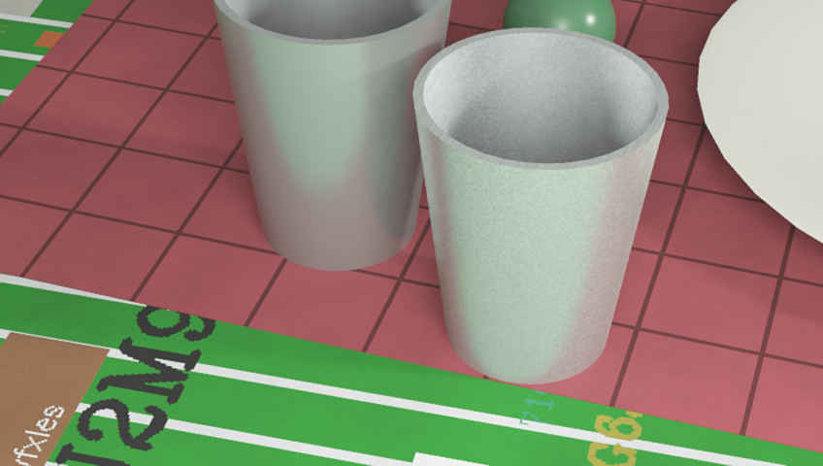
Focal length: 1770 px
Can you tell if the point at (637, 251) is more than 100 cm away from the camera? (yes/no) no
How far from the camera would you say the point at (424, 79) is? 51.8 cm
I'd like the distance from the camera to the cup at pixel (535, 220). 49.7 cm
I want to know how far the point at (494, 11) is from the camera. 72.1 cm
What depth does the camera see the point at (513, 241) at? 50.4 cm
Now find how far the cup at pixel (535, 220) is from the point at (266, 47). 9.9 cm
